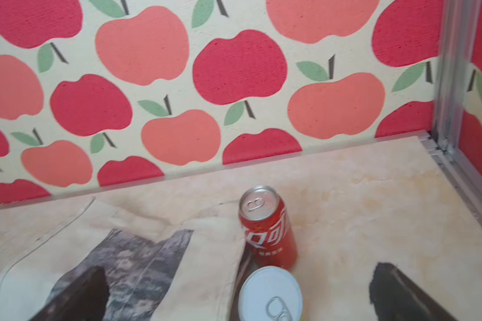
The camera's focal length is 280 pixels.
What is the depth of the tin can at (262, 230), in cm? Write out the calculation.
True span ≈ 5.9 cm
Edge pixels: (245, 235), (290, 223)
Span in the image = √((290 − 245)² + (235 − 223)²) = 47 px
Distance = focal length × true span ÷ span in the image = 280 × 5.9 ÷ 47 = 35.1 cm
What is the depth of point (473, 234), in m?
0.373
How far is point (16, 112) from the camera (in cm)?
63.8
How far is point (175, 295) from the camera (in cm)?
34.3
